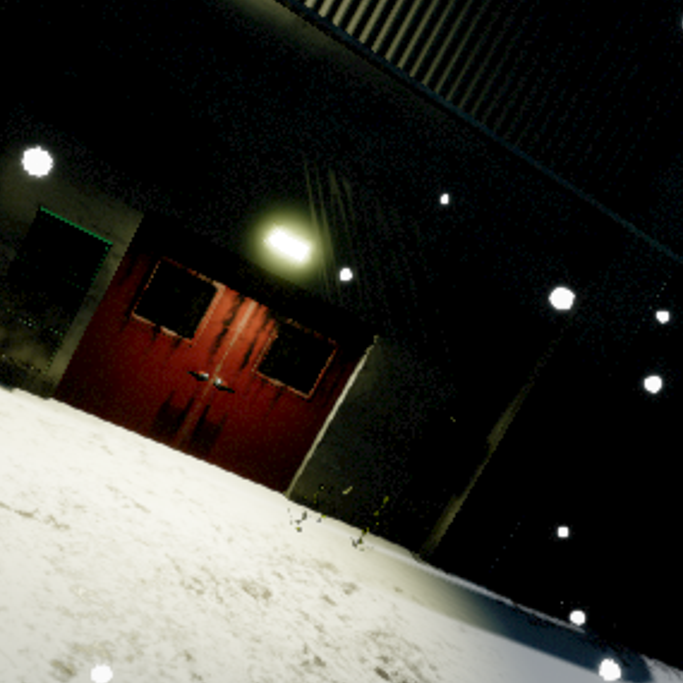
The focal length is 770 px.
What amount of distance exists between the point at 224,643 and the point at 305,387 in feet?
12.7

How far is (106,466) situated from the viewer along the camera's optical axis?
7.52 meters

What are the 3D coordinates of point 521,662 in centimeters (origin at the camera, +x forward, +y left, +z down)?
(845, -197, 353)

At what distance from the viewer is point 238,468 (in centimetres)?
919

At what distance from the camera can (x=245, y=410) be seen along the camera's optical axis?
9018 millimetres

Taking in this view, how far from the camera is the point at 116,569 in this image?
5.87 metres

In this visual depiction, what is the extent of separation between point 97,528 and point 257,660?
5.64 feet

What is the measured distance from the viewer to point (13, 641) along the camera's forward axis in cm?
454

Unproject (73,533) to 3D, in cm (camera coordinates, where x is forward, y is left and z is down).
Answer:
(603, 213, 152)

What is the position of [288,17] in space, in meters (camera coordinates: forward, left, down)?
(7.91, 0.55, -3.33)

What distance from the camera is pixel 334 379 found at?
921 cm

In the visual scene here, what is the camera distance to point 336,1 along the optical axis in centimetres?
799

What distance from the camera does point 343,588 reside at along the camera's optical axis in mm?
7796

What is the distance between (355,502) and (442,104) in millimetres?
4838

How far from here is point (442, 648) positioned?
7.69 metres

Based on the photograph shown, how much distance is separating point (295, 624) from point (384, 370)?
350 cm
